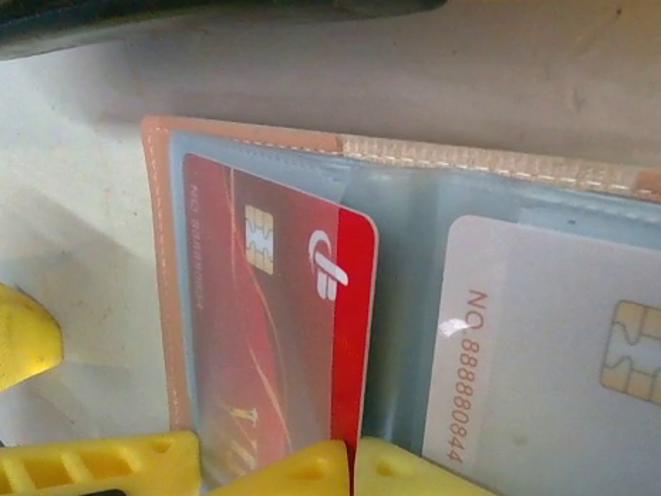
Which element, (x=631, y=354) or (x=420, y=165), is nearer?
(x=631, y=354)

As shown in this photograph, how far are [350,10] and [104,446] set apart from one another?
105mm

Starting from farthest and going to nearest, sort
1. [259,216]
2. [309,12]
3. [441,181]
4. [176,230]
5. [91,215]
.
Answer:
1. [91,215]
2. [176,230]
3. [259,216]
4. [441,181]
5. [309,12]

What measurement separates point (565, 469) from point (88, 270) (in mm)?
147

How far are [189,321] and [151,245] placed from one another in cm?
2.5

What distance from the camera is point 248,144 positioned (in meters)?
0.11

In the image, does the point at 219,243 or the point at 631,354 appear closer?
the point at 631,354

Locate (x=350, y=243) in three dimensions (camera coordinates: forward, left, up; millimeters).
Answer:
(90, -3, 1)

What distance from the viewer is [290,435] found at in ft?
0.36

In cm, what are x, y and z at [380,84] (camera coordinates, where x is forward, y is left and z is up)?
(9.4, -0.8, 2.7)

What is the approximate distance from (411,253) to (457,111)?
0.02 m

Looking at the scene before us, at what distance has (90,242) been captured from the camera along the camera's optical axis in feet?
0.56

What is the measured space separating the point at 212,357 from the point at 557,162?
0.09 metres

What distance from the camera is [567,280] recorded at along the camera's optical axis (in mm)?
72

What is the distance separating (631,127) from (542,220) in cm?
1.6

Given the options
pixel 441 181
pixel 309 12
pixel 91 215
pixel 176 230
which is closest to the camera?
pixel 309 12

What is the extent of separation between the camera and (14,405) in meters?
0.24

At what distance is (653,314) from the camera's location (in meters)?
0.07

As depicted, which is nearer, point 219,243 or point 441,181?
point 441,181

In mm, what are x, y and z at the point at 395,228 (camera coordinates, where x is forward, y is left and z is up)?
(89, -10, 3)

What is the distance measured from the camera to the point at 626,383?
6.8 centimetres

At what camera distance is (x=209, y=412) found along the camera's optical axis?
0.443 feet

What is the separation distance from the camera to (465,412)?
8.3 cm
